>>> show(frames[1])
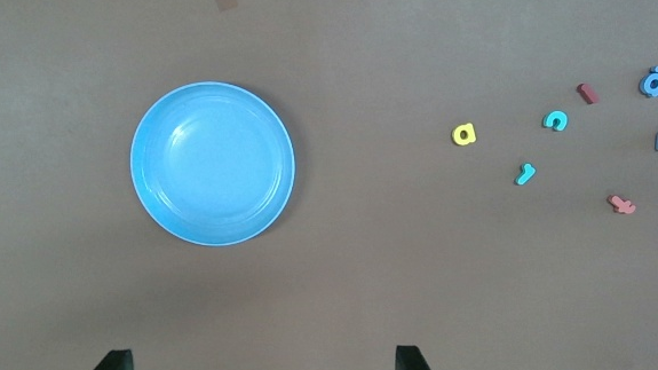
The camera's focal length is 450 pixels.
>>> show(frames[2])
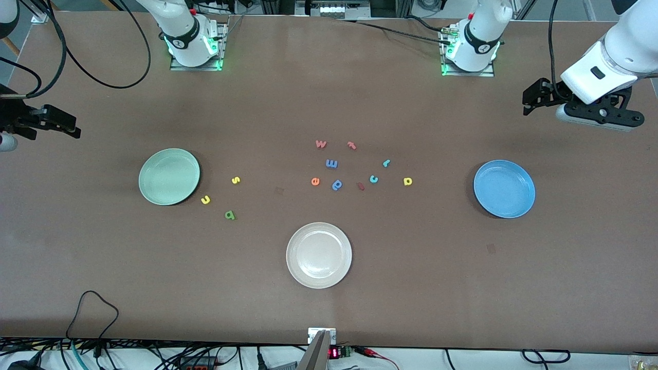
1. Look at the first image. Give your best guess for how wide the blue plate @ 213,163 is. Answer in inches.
7.8 inches
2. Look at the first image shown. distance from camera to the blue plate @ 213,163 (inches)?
21.5 inches
